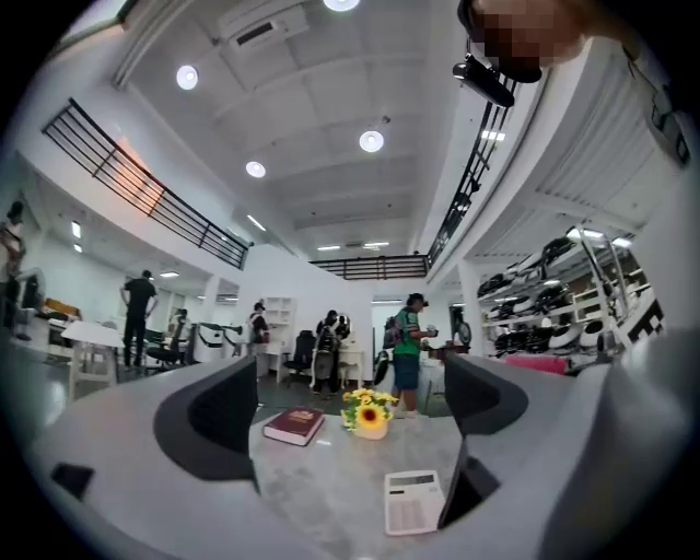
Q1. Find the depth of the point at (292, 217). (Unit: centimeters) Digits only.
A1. 633

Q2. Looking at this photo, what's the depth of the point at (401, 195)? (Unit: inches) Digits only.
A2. 207

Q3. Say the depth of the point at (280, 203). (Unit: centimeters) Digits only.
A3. 561

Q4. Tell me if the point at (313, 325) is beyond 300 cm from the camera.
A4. yes

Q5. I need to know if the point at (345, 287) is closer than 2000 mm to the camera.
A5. no

